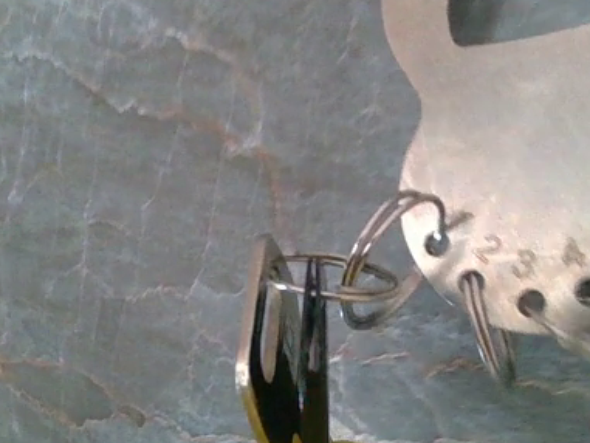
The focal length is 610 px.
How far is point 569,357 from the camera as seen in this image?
0.334ft

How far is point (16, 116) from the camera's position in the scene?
19.3 centimetres

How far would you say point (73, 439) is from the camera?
0.580 ft

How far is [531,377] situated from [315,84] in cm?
7.4

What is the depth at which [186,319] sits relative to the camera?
0.499 ft

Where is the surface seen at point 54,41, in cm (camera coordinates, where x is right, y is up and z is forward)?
(-7.0, 5.3, 18.2)

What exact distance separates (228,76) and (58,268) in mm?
81

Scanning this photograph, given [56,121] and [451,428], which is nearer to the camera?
[451,428]

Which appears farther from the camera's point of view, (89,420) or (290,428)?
(89,420)

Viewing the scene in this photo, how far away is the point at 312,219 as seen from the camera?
13.2cm

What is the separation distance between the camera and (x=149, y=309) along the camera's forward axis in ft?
0.524

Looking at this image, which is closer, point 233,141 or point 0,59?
point 233,141

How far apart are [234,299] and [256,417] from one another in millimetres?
78

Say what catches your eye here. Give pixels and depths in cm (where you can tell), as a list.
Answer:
- keyring (358, 293)
- key (313, 372)
- metal plate (570, 110): 10.2 cm

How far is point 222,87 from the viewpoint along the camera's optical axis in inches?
5.75

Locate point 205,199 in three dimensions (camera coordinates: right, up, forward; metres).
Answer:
(-0.022, 0.005, 0.149)

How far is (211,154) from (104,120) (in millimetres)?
40

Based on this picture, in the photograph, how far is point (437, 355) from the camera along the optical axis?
0.378 ft
